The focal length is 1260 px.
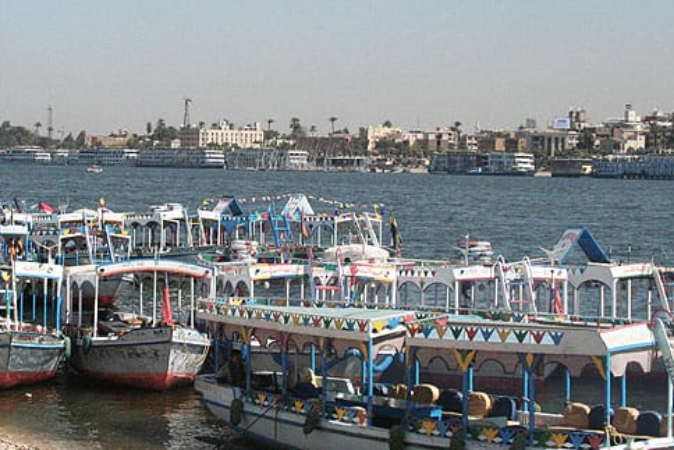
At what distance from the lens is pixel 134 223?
58.0 meters

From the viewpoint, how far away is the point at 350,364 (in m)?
28.1

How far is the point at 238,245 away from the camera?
48.4m

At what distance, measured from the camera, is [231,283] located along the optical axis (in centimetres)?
3399

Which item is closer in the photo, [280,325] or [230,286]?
[280,325]

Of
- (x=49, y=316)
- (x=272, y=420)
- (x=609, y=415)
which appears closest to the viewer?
(x=609, y=415)

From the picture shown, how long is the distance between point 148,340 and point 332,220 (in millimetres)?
29365

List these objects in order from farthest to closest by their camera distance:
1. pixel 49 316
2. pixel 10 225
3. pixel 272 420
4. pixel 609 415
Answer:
1. pixel 10 225
2. pixel 49 316
3. pixel 272 420
4. pixel 609 415

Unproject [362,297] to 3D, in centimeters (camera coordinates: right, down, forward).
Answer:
(72, 203, 3559)

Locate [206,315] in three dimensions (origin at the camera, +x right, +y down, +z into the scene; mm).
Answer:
(-2783, 1932, 26888)

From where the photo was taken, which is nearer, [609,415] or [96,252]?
[609,415]

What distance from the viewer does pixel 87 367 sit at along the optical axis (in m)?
30.8

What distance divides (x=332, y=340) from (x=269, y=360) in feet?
16.2

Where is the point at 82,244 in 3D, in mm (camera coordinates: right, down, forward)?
(-11119, 863, 54715)

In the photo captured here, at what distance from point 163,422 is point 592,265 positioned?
12105mm

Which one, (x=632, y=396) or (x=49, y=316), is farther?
(x=49, y=316)

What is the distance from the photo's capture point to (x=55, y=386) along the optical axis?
30.8 metres

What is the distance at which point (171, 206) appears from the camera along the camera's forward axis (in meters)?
62.9

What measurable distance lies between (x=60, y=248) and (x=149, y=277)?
25.5 ft

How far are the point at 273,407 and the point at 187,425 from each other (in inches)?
130

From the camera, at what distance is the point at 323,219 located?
196 feet

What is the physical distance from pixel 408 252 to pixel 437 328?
176 ft

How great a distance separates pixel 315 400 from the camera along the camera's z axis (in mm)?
23478
